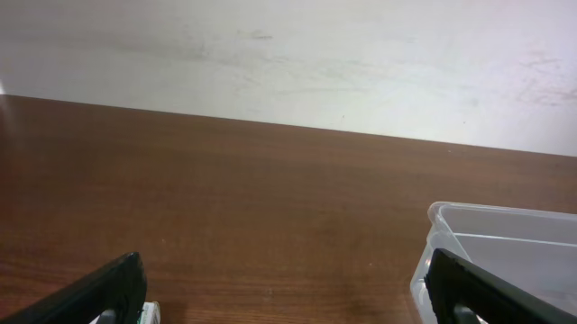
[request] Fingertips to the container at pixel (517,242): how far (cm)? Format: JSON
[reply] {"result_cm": 31}
